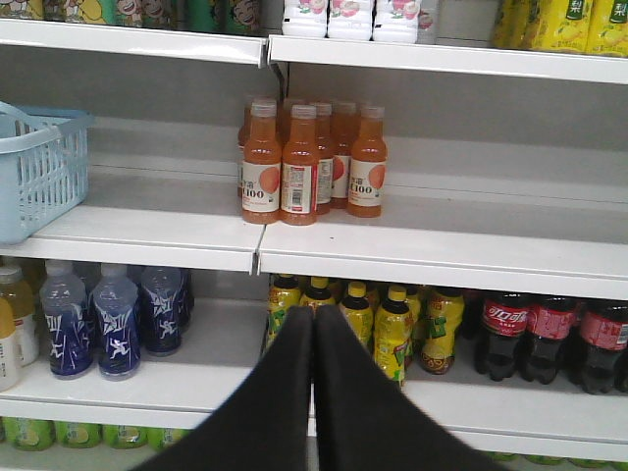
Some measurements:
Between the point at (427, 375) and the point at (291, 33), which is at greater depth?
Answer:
The point at (427, 375)
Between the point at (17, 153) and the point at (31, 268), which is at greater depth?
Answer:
The point at (31, 268)
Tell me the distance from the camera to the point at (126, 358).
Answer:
861 millimeters
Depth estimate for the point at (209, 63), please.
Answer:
951 millimeters
